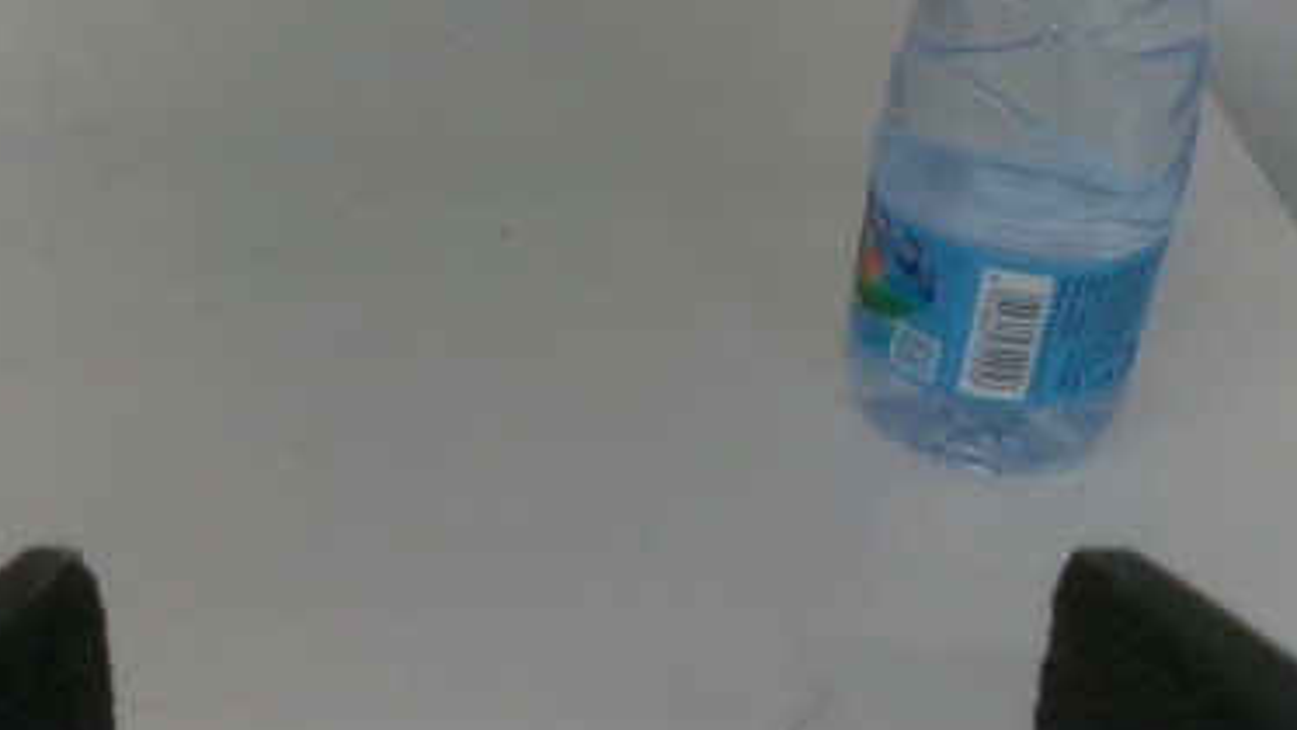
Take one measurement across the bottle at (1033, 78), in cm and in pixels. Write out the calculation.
Real size ≈ 6.1 cm
Edges: (899, 47), (1197, 117)
Size in the image = √((1197 − 899)² + (117 − 47)²) = 306 px
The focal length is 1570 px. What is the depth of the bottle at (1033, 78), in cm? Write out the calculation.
Depth = focal length × real size / size in the image = 1570 × 6.1 / 306 = 31.3 cm
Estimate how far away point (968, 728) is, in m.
0.304
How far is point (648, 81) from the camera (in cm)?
53.2
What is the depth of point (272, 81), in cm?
52.1
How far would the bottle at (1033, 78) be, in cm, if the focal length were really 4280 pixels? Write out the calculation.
Depth = focal length × real size / size in the image = 4280 × 6.1 / 306 = 85.3 cm
